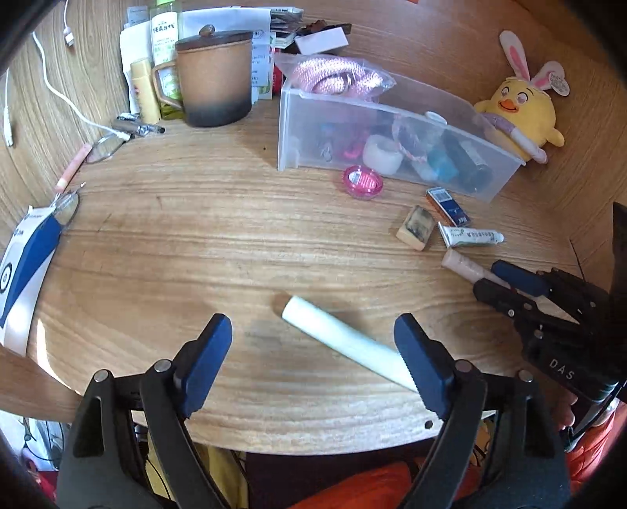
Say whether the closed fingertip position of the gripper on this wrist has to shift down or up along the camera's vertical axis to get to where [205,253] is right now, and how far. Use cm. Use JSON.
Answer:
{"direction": "up", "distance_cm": 3.5}

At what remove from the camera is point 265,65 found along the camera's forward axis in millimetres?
248

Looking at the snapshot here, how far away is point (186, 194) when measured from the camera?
180mm

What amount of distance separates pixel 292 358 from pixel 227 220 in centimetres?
10.8

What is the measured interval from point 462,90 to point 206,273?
1.773ft

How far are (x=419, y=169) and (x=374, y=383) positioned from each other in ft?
0.617

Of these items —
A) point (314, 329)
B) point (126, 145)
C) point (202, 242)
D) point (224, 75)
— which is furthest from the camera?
point (126, 145)

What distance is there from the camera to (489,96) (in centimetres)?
32.6

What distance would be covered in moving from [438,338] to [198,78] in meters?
0.316

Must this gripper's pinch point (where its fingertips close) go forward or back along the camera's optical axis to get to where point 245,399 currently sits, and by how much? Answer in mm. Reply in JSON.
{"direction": "back", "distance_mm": 22}

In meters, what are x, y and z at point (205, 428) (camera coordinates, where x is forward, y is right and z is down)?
(0.095, -0.058, 0.095)

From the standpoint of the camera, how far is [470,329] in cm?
14.4

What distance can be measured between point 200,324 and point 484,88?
0.603 m

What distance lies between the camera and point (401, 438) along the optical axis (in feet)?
0.335

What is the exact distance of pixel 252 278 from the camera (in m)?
0.148

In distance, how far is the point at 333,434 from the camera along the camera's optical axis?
103mm

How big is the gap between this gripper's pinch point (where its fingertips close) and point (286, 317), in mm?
15

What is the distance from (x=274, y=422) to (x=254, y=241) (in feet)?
0.382

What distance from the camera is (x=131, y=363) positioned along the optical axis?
10.5 centimetres

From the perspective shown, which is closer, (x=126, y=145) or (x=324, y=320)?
(x=324, y=320)

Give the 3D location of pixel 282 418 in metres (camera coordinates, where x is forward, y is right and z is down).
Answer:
(0.105, -0.016, 0.087)

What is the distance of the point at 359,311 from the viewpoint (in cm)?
14.5

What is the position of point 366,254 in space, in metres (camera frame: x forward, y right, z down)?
(0.168, 0.037, 0.001)

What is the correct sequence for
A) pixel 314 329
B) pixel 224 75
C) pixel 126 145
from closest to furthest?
pixel 314 329, pixel 224 75, pixel 126 145

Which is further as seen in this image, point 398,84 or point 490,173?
point 398,84

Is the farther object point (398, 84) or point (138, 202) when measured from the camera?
point (398, 84)

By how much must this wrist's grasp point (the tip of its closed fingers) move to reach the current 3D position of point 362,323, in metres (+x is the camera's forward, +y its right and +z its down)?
(0.010, 0.030, 0.008)
